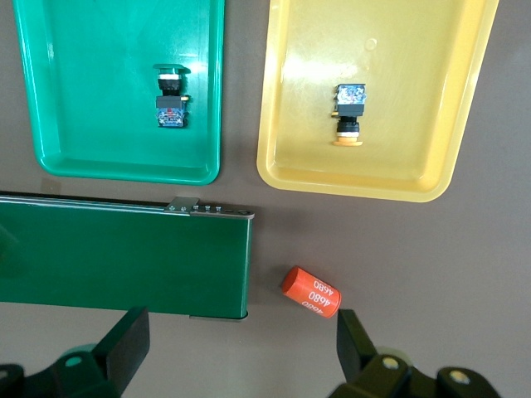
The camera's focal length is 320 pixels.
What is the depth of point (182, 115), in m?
0.416
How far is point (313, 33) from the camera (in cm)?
40.7
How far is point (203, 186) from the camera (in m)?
0.469
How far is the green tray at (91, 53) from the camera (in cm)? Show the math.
Physical size ≈ 24.9 cm
Edges: (27, 92), (221, 92)
Apparent size = 221 − 27 = 194 px
Distance from the camera = focal length × physical size / apparent size = 320 × 24.9 / 194 = 41.1 cm
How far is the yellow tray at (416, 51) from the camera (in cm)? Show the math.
Physical size ≈ 26.4 cm
Edges: (264, 84), (471, 102)
Apparent size = √((471 − 264)² + (102 − 84)²) = 208 px
Distance from the camera = focal length × physical size / apparent size = 320 × 26.4 / 208 = 40.6 cm
